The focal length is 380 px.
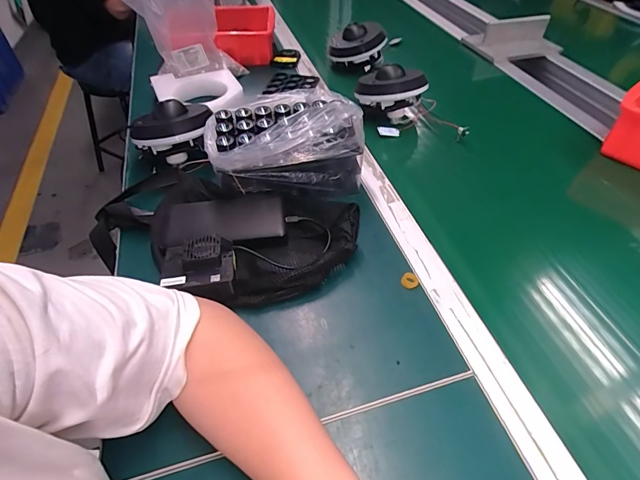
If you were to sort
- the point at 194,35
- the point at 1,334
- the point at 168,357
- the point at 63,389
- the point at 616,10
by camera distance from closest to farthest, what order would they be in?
the point at 1,334
the point at 63,389
the point at 168,357
the point at 194,35
the point at 616,10

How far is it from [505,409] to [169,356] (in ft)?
1.00

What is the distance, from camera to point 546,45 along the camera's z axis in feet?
2.96

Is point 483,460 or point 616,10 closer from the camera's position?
point 483,460

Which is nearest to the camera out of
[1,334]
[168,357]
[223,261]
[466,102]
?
[1,334]

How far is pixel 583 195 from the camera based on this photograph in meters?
0.70

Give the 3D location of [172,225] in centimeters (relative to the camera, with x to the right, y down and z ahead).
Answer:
(-19.3, -1.8, 49.6)

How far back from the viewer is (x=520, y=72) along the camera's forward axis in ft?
2.76

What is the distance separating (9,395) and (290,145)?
0.36m

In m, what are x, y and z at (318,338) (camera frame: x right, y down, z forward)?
(-0.001, 0.106, 0.405)

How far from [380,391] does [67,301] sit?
10.76 inches

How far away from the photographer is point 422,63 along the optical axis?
0.99 meters

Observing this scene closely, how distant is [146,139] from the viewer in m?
0.55

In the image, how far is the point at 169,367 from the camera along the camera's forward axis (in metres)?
0.30

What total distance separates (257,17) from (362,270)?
68.7 cm

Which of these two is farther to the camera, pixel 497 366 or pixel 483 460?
pixel 497 366

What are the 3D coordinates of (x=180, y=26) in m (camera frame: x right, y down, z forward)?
(-0.272, -0.416, 0.738)

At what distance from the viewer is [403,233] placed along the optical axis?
0.50 m

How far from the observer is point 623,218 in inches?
26.34

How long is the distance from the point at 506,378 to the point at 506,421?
4.3 cm

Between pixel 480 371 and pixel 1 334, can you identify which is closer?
pixel 1 334

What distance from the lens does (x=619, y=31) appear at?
1.21 m

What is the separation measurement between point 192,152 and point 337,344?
0.37m
